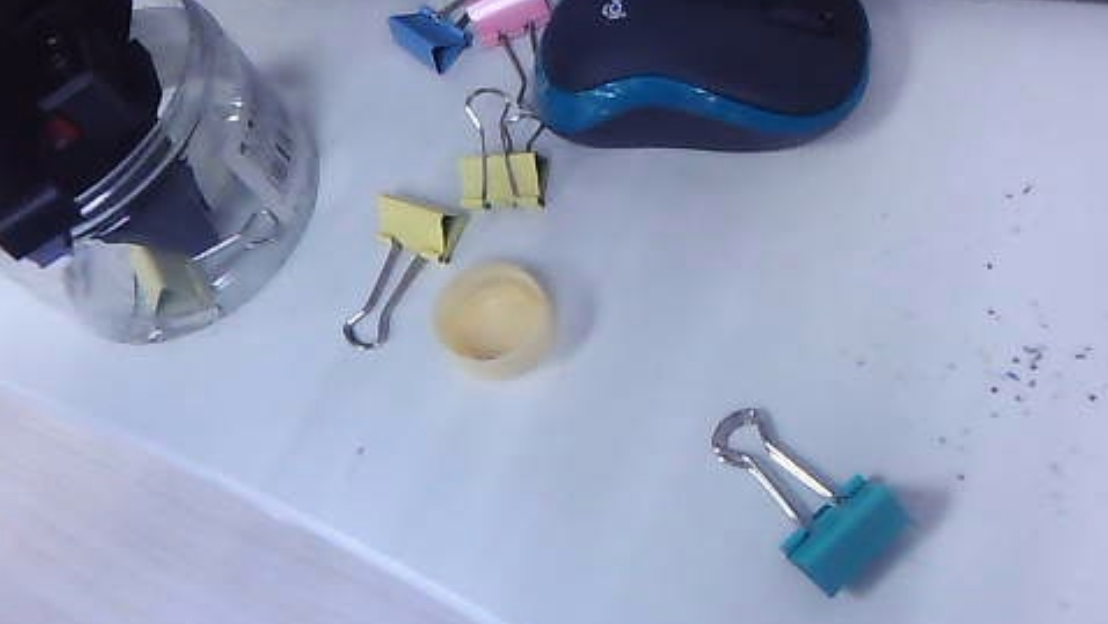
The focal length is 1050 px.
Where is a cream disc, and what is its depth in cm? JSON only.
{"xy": [494, 314], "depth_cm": 30.0}
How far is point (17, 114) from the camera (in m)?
0.258
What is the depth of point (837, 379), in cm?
26.6
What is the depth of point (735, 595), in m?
0.249
